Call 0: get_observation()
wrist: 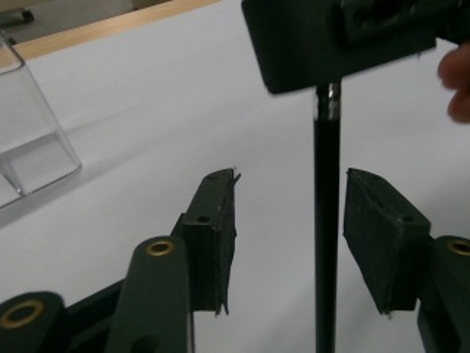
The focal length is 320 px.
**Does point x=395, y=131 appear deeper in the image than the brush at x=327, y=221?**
Yes.

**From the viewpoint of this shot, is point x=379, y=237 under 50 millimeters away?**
No.

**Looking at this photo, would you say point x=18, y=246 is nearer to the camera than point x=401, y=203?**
No.

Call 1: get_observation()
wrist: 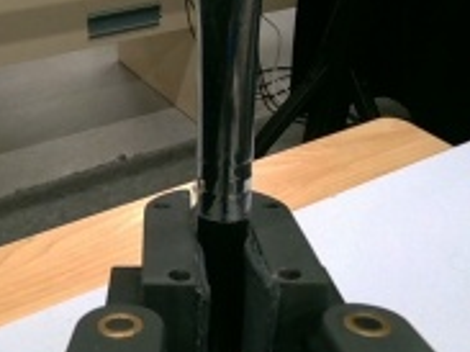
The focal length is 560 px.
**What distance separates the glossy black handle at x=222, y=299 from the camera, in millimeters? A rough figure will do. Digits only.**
93

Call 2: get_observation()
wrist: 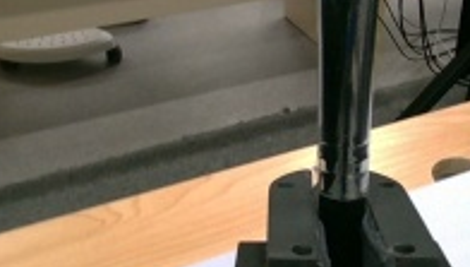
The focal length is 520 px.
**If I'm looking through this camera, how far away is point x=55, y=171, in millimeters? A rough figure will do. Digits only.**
1385

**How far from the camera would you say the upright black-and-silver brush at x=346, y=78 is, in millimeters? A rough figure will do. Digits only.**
83

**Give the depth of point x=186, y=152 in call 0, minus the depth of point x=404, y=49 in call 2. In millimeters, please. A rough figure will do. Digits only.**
-1594

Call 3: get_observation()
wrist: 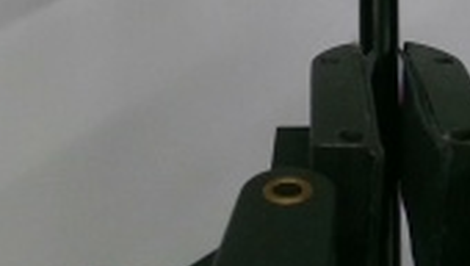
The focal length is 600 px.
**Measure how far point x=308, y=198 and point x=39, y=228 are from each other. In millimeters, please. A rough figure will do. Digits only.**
131

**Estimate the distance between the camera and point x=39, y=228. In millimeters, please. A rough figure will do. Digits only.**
184

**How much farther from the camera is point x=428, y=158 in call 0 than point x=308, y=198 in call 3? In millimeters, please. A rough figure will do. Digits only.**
176

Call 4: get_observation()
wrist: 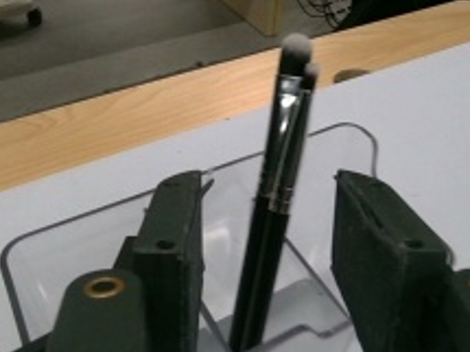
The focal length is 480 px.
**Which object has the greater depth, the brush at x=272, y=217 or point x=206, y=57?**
point x=206, y=57

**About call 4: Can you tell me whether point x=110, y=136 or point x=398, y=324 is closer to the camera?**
point x=398, y=324

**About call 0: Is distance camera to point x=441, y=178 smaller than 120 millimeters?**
No.

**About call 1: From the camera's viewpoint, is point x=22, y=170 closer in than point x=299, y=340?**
No.

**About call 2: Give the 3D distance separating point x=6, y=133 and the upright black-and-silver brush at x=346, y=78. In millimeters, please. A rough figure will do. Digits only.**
1589

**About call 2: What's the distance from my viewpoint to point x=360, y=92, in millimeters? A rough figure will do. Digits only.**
84

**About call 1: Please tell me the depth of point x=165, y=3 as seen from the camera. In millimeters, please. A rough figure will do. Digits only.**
1548

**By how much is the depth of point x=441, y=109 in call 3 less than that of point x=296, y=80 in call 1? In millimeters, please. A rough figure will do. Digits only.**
1517

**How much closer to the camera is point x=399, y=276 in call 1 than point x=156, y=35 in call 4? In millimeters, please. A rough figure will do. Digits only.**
1270

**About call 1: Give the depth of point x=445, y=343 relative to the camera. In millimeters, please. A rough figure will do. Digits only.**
366

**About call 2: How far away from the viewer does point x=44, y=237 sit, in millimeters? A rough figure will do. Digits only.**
352

